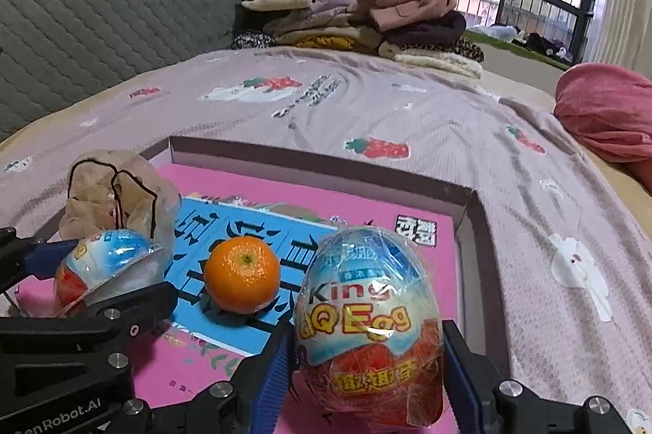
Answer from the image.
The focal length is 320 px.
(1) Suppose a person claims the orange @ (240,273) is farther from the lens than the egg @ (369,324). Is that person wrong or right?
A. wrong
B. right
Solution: B.
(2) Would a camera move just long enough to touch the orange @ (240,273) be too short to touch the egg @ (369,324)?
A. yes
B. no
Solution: B.
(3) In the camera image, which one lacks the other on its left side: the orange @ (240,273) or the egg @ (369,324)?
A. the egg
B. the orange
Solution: B.
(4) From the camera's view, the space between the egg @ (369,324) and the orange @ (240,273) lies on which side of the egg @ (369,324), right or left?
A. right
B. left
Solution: B.
